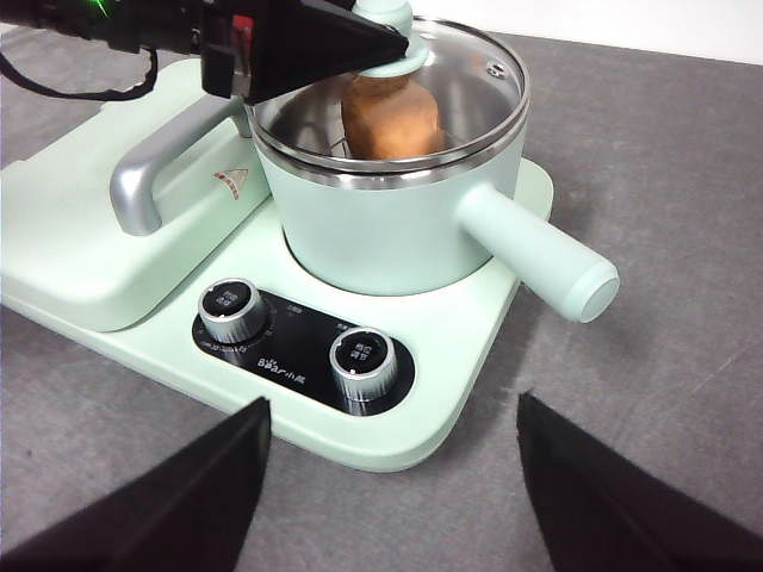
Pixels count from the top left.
the lid at (477, 61) L/R of the jaws ... Right.
TCP lateral offset to the steamer at (382, 228) ... Left 0.5 cm.
the orange-brown potato at (392, 113) distance to camera ... 30.0 cm.
Up or down in image to aim the jaws at the orange-brown potato at (392, 113) ... Up.
fingers-to-lid at (477, 61) vertical offset, tool frame ... Up 8.0 cm.
end effector advance needed to reach the steamer at (382, 228) ... 16.7 cm.
